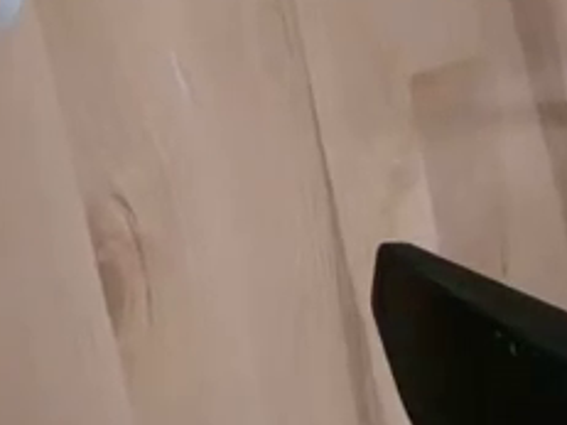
Measured in 3D, the distance from point 209,251 to point 425,359 is 15.1 cm.
Seen from the camera, point 425,359 lies at a depth of 10.2 cm.
Between point 406,342 and point 288,121, the distance is 16.7 cm.
In this image, the depth of point 376,6 is roughly 29.0 cm.
